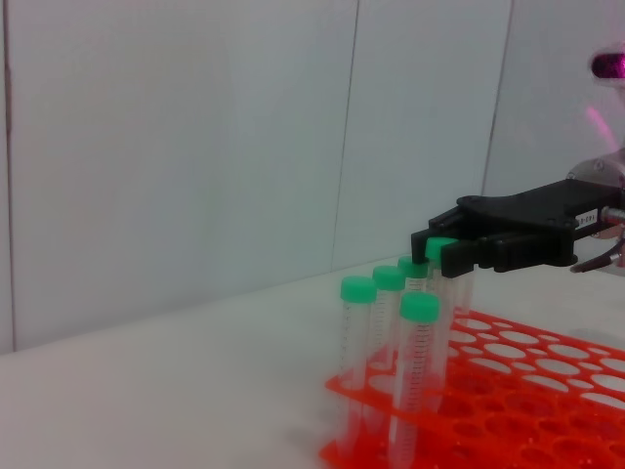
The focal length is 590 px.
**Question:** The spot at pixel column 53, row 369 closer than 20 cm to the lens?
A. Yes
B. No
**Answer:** B

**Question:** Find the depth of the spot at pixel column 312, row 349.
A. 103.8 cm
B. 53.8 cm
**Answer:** B

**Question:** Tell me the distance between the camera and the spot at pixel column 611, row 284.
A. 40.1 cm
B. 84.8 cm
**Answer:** B

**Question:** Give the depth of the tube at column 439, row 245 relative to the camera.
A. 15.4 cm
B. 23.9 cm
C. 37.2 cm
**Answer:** C

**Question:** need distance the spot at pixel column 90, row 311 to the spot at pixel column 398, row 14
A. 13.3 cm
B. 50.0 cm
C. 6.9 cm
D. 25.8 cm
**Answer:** B

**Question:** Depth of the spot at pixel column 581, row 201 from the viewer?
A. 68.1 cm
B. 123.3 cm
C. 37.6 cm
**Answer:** C

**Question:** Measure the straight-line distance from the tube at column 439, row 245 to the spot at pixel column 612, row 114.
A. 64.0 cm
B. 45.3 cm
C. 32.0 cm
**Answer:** A

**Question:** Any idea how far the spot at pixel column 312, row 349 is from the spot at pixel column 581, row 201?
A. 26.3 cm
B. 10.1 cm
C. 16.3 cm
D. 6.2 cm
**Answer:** A

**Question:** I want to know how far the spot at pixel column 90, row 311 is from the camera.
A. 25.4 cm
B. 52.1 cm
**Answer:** B

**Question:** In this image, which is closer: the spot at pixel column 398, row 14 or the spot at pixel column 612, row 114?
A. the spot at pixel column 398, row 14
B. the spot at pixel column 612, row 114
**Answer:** A

